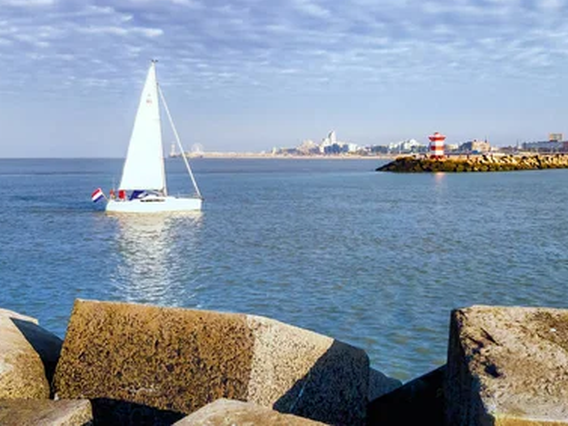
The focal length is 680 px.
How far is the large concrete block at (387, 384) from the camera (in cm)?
582.0
